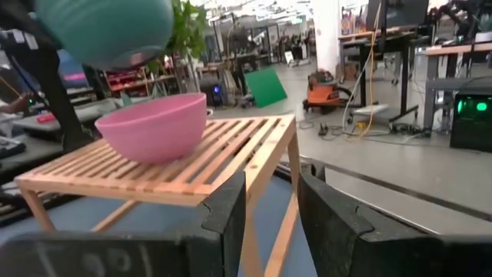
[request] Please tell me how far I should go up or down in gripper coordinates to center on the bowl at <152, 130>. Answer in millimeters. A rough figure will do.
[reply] Go 42mm down.
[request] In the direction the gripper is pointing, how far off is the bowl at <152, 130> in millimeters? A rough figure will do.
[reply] About 193mm, forward only.
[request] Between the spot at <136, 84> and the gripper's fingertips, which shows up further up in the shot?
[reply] In the shot, the spot at <136, 84> appears further up.
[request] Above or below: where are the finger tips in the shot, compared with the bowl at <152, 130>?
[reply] The finger tips appear below the bowl at <152, 130> in the shot.
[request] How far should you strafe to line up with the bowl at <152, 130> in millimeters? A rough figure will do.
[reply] That's 130mm to the left.
